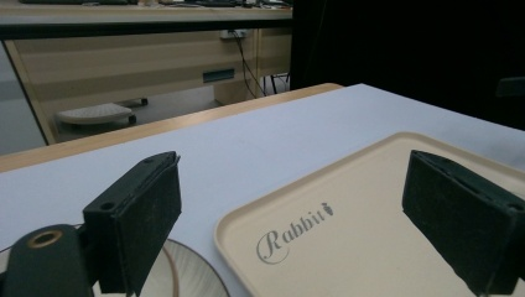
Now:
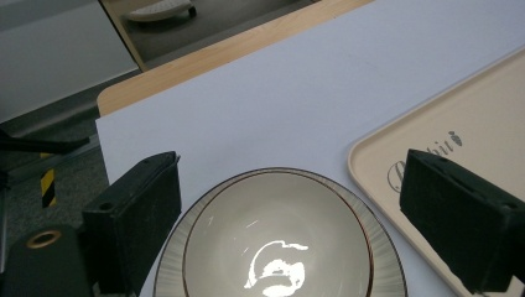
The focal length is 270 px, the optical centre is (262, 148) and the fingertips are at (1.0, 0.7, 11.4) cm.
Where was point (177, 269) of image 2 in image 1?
out of view
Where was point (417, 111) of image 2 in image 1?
[293, 185]
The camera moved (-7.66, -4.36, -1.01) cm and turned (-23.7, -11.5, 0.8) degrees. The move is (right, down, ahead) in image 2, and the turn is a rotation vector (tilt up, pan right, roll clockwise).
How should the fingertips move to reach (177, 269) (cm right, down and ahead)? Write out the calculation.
Match in image 1: out of view, so can't triangulate
Depth by eye: about 20.7 cm
Right of the camera = (x - centre x) * depth / focal length = (177 - 262) * 20.7 / 270 = -6.5 cm
Down from the camera = (y - centre y) * depth / focal length = (269 - 148) * 20.7 / 270 = 9.3 cm
From the fingertips = (right, down, depth) - fingertips = (-6.5, 9.3, 20.7) - (1.0, 0.7, 11.4) = (-7.5, 8.6, 9.3) cm
Is that point where the fingertips would close? no
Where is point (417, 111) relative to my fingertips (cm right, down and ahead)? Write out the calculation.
Match in image 1: (293, 185)
Lens distortion: small
Corrected for the turn = (293, 185) rotated by (23.7, 11.5, -0.8) degrees = (352, 69)
Parallax in x = 352 - 417 = -65 px
Pixels from centre = 352 - 262 = 90 px
Depth = (focal length * move right - pixels from centre * move ahead) / parallax = (270 * (-7.66) - 90 * (-1.01)) / (-65) = (-2068.2 - (-90.9)) / (-65) = -1977.3 / (-65) = 30.4 cm
Right of the camera: about 17.6 cm
Down from the camera: about -4.2 cm
From the fingertips = (right, down, depth) - fingertips = (17.6, -4.2, 30.4) - (1.0, 0.7, 11.4) = (16.6, -4.9, 19.0) cm
Is that point where the fingertips would close? no
